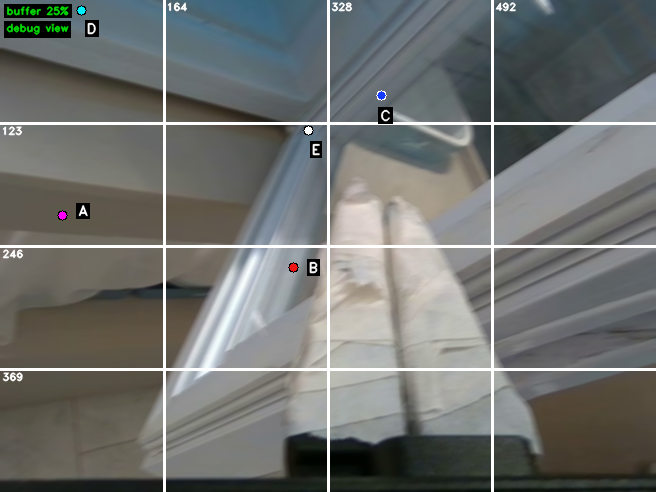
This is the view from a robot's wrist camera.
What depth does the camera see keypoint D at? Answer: 35.6 cm
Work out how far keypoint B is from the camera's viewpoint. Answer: 38.8 cm
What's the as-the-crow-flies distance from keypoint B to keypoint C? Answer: 19.6 cm
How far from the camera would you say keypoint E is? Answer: 48.1 cm
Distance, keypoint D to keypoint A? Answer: 16.4 cm
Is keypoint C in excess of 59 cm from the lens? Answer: No
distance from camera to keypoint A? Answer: 39.5 cm
